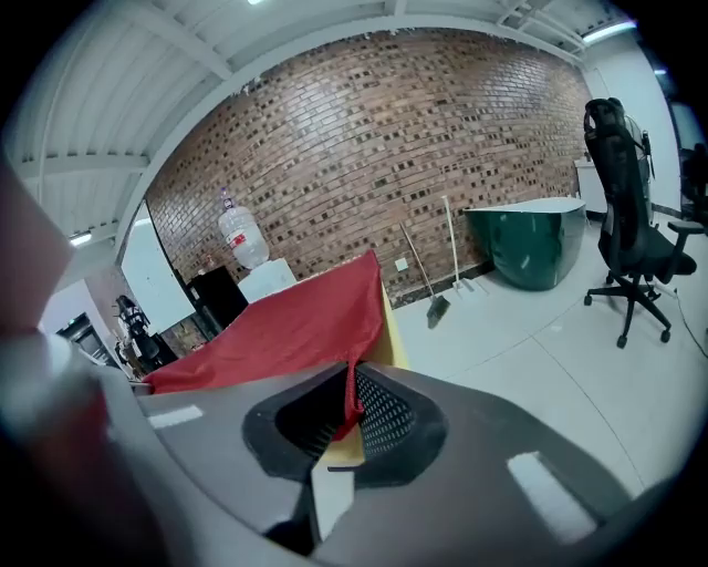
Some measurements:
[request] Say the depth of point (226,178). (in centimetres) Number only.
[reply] 111.5
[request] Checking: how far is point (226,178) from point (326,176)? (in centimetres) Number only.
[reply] 90.7
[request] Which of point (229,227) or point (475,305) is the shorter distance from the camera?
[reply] point (229,227)
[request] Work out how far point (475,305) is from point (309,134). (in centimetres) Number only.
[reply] 180.0
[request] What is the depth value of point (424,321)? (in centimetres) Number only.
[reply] 121.7
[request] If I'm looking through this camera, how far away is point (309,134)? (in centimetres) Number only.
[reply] 100.2
